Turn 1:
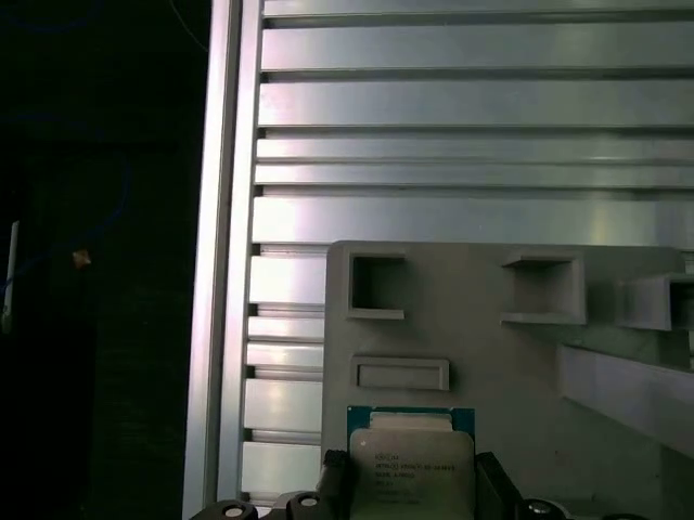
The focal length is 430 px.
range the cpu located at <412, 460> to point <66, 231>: 1.282 m.
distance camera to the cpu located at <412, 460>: 0.126 m.
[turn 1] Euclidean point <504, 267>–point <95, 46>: 1.359 m.
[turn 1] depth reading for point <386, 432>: 0.132 m.
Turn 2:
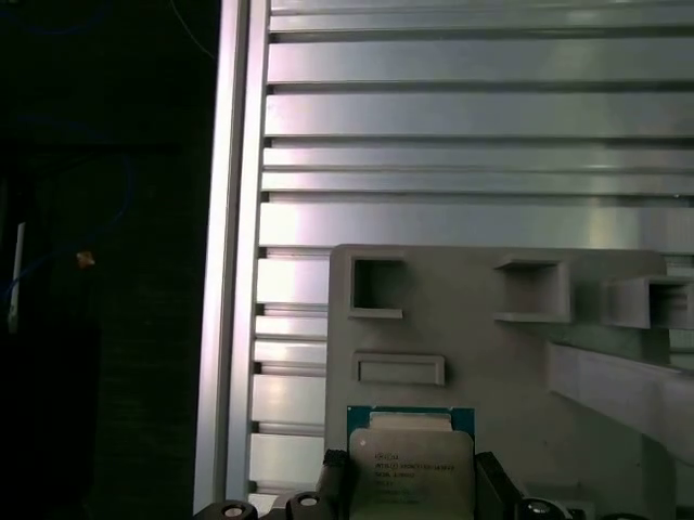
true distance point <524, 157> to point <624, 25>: 0.113 m.
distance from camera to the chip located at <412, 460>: 0.126 m.
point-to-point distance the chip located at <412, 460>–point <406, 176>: 0.207 m.
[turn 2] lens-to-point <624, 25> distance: 0.288 m.
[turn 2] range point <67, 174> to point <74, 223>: 0.139 m.
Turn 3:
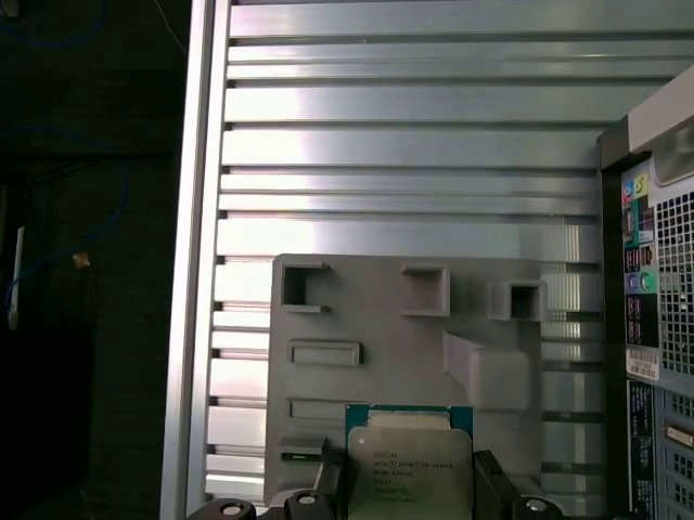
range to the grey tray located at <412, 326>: 0.343 m.
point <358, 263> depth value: 0.351 m.
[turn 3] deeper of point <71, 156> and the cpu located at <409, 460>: Point <71, 156>.
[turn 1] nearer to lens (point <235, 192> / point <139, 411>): Point <235, 192>.
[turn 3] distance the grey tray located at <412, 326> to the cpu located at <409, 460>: 0.223 m.
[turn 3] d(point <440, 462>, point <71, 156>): 1.422 m.
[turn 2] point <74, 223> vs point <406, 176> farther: Point <74, 223>.
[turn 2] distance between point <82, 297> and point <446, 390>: 1.159 m.
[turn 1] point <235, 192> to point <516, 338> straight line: 0.200 m.
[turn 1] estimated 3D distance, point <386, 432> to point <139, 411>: 1.143 m.
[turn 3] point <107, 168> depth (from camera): 1.230 m.
